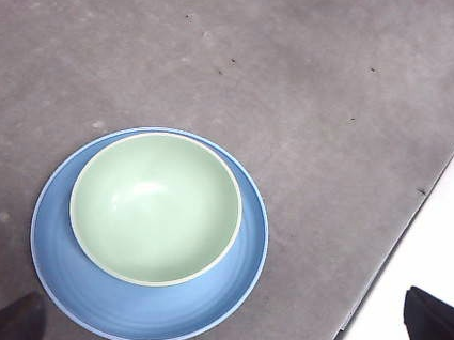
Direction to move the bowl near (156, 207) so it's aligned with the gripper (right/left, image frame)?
right
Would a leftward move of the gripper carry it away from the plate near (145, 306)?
no
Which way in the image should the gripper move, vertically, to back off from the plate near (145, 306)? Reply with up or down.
up
